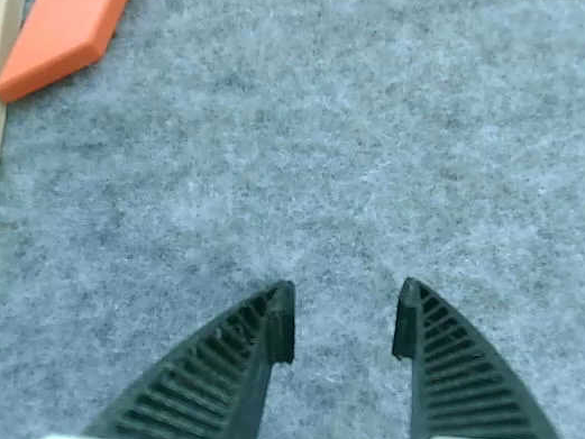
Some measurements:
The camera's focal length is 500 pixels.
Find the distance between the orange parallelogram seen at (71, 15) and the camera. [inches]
6.6 in
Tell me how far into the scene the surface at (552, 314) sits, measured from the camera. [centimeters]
13.8 cm
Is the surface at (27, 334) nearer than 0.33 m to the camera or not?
yes
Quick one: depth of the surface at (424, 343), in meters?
0.100 m
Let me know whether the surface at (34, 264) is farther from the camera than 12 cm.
yes
